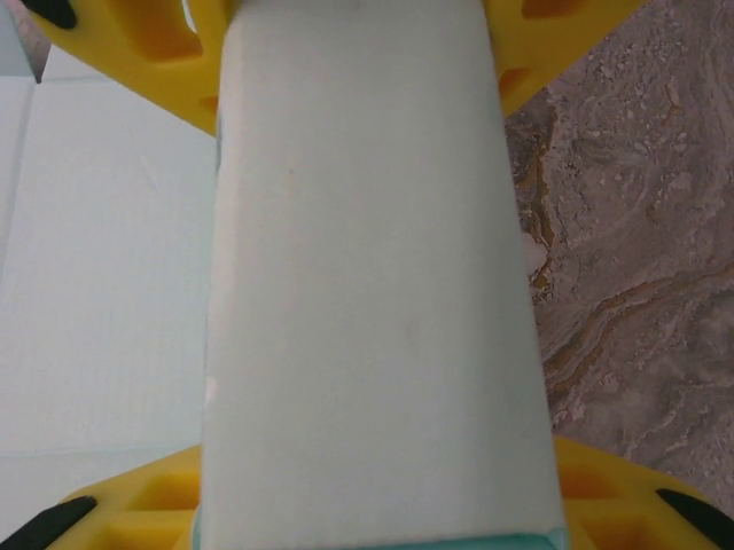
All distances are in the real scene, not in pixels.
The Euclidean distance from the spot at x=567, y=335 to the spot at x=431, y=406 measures 12.6cm.
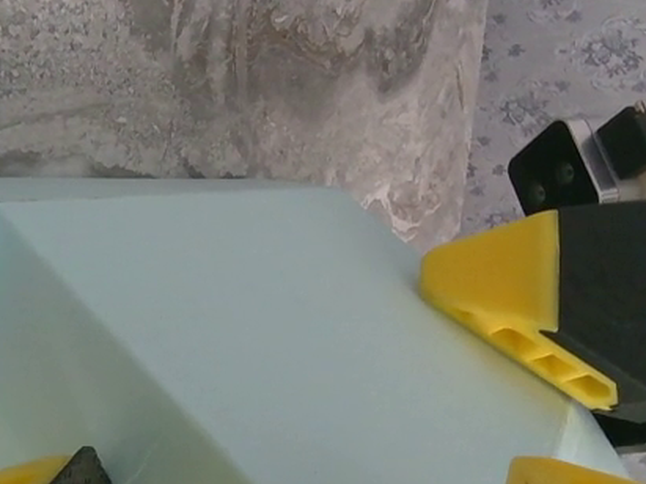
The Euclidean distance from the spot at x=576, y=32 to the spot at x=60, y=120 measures 51.5cm.
